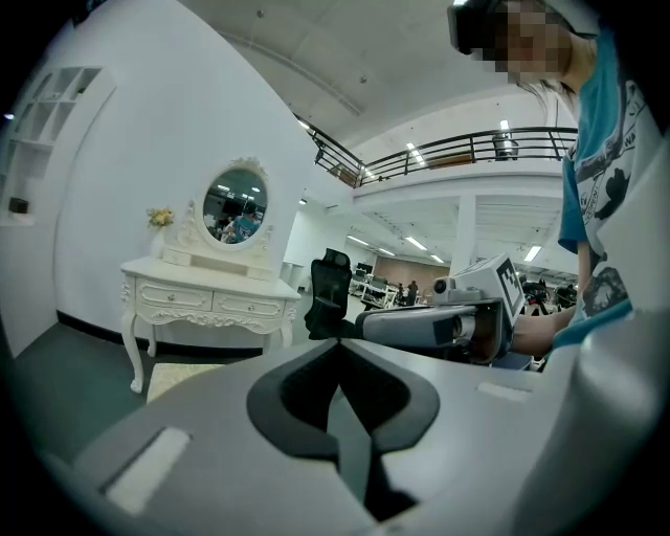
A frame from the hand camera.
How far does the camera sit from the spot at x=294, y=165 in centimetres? 116.4
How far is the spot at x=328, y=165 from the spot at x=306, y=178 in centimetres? 266.2
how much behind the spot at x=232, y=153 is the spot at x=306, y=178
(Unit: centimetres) 39.9
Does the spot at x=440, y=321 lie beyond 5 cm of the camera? yep
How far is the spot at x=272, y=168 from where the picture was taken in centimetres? 105.3
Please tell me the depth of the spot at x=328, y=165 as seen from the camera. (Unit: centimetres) 339.0
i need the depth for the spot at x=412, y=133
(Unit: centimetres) 346.0
